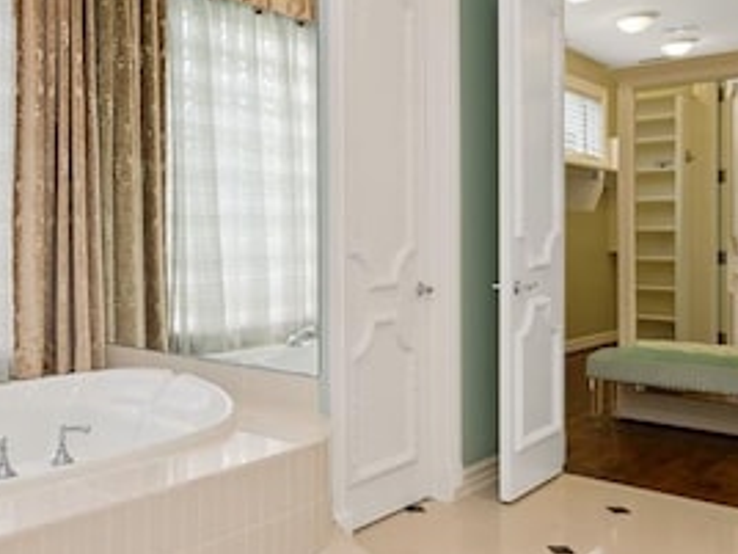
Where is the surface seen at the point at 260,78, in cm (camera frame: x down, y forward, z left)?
(-72, 284, 41)

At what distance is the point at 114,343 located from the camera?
3092mm

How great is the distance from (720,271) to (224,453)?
570 centimetres

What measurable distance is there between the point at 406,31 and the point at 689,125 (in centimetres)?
455

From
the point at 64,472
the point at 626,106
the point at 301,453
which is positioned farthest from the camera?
the point at 626,106

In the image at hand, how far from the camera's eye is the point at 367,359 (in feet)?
9.55

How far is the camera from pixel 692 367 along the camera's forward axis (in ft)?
15.0

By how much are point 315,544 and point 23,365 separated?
1.32 metres

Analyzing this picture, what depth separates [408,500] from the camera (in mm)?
3143

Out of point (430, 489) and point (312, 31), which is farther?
point (430, 489)

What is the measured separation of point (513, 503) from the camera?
328 cm

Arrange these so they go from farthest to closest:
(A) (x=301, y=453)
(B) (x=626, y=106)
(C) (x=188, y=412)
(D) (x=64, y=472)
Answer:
(B) (x=626, y=106), (C) (x=188, y=412), (A) (x=301, y=453), (D) (x=64, y=472)

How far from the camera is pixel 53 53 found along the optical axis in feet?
9.29

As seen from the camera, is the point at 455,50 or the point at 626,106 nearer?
the point at 455,50

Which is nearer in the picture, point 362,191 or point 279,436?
point 279,436

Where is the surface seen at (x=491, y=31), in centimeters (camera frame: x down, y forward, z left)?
(-103, 350, -48)

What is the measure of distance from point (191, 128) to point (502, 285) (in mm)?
1329

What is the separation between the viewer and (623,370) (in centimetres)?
475

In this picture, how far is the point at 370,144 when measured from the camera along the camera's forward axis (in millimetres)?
2928

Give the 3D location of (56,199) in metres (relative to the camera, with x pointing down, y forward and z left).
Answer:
(-0.30, 2.87, 1.20)

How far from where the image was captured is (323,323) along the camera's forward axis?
2619 millimetres

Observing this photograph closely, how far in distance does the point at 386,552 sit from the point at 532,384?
102cm

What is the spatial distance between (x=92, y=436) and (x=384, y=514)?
110 cm
